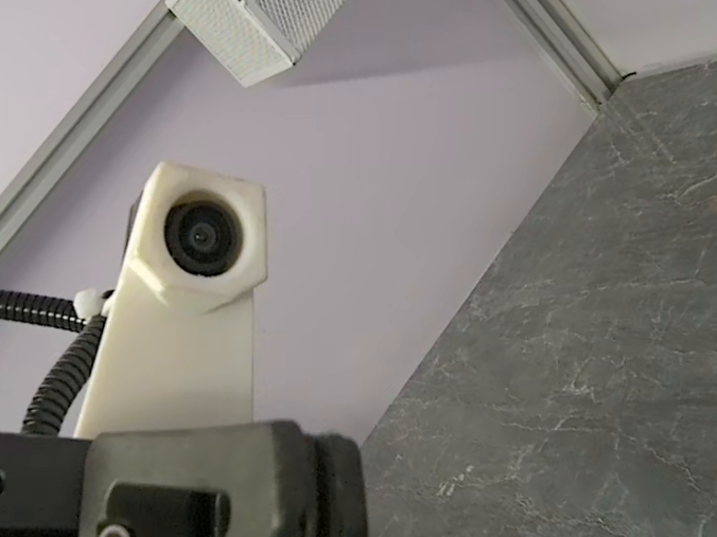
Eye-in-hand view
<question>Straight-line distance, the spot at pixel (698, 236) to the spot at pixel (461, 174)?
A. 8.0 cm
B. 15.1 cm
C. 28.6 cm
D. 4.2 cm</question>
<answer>C</answer>
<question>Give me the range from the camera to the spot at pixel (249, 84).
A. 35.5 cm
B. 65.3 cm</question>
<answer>B</answer>
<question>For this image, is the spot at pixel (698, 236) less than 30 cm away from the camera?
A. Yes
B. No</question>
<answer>B</answer>
